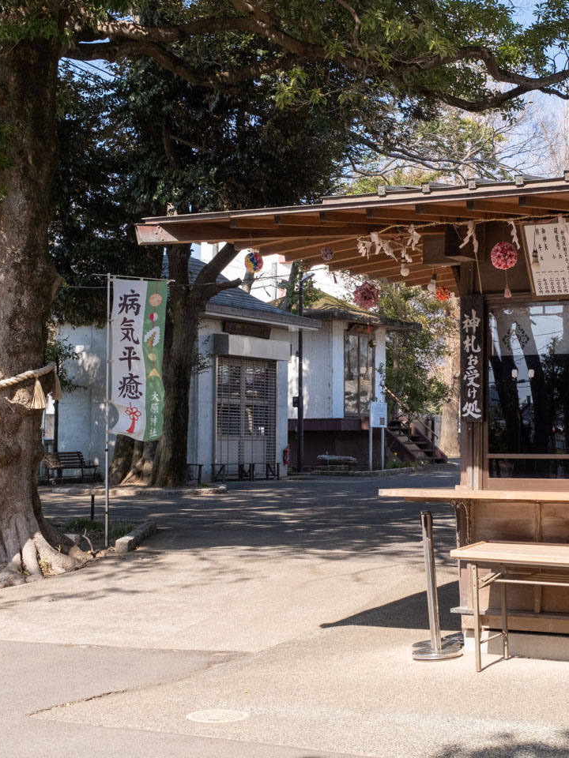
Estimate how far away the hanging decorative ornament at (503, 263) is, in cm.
733.2
